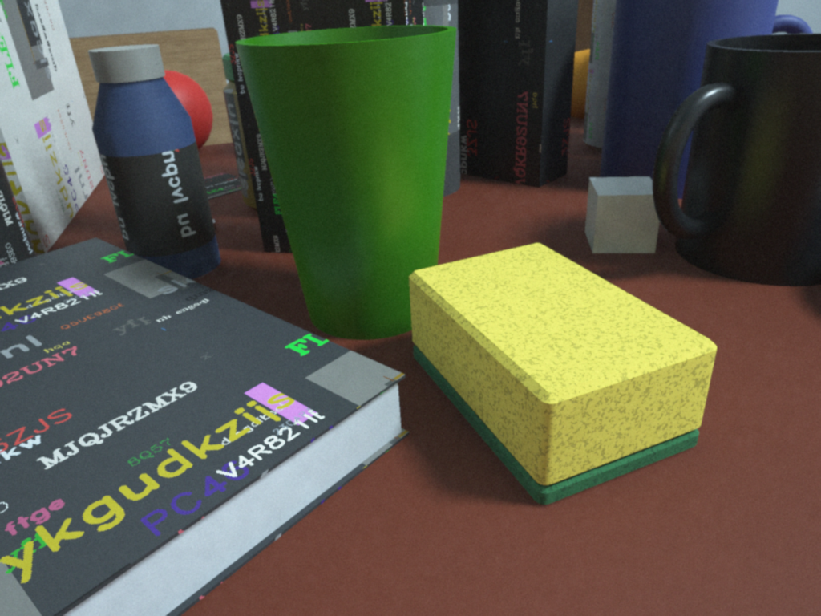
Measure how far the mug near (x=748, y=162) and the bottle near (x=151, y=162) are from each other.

~262 mm

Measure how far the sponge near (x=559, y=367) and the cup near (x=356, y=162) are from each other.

~99 mm

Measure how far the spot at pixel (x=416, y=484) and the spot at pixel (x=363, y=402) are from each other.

~28 mm

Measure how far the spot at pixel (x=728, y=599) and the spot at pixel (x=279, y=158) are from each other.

~186 mm

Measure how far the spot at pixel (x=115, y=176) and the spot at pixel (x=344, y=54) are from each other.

~153 mm

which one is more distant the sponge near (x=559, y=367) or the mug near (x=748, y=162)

the mug

